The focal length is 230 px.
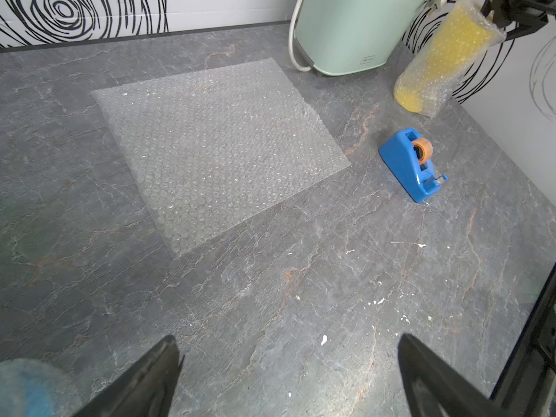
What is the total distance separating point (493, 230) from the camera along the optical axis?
423 millimetres

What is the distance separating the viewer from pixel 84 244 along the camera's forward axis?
25.5cm

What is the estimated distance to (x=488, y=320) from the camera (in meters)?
0.339

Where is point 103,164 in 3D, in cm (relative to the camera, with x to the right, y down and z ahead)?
(-21.2, -5.0, 29.5)

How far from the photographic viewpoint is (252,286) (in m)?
0.278

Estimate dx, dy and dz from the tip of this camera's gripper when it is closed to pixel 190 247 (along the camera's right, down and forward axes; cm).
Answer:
(-10.5, -0.8, 18.1)

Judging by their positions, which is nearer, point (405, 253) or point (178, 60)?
point (405, 253)

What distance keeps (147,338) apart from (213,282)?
0.077 metres

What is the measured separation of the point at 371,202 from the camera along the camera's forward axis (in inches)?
14.76

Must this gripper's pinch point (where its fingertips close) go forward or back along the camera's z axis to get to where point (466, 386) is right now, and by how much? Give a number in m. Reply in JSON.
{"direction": "back", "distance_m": 0.032}

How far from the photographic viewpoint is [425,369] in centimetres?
7.4

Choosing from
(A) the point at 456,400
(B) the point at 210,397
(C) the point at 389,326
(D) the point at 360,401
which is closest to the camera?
(A) the point at 456,400

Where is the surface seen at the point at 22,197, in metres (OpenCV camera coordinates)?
(-0.271, -0.011, 0.260)

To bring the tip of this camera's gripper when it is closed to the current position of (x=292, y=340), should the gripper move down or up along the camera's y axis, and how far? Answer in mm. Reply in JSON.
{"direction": "down", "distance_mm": 90}

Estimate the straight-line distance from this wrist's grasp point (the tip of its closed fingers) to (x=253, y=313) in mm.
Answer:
185

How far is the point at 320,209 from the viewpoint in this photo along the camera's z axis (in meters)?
0.345

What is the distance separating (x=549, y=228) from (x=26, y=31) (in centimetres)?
98.4

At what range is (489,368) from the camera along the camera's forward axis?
0.308m

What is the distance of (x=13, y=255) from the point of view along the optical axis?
23.8 centimetres

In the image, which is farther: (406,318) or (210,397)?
(406,318)

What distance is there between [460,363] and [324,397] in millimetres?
203

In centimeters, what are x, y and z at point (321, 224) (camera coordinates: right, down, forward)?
(6.3, 2.2, 33.5)

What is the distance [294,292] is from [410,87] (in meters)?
0.465

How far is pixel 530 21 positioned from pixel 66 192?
26.32 inches

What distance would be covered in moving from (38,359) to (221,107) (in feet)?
1.121

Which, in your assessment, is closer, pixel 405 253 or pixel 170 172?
pixel 170 172

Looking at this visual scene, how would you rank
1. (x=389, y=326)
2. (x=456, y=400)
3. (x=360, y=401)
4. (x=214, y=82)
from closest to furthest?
(x=456, y=400)
(x=360, y=401)
(x=389, y=326)
(x=214, y=82)
